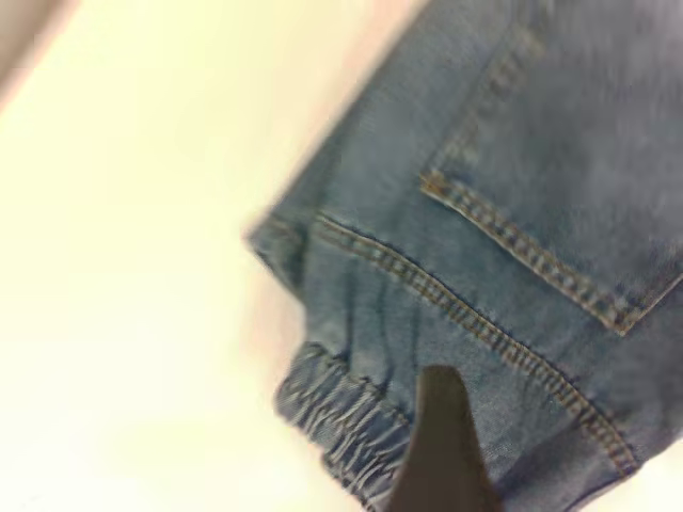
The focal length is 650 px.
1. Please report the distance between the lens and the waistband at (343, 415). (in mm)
Depth: 309 mm.
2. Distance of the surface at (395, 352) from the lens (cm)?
Depth: 30.0 cm.
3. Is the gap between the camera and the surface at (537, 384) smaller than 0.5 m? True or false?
True
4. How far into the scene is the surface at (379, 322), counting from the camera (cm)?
30.1 cm from the camera.
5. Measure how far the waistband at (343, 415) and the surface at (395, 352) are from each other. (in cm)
About 4.0 cm, straight-line.
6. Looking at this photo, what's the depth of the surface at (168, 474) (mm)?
Maybe 340 mm.
